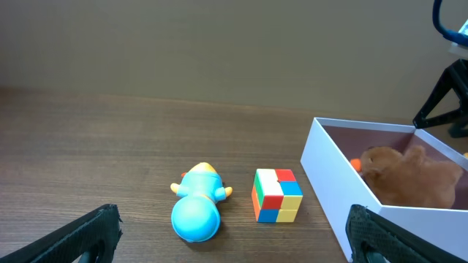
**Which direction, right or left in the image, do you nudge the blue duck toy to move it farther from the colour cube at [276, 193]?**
Left.

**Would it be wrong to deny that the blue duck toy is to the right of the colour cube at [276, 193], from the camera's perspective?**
No.

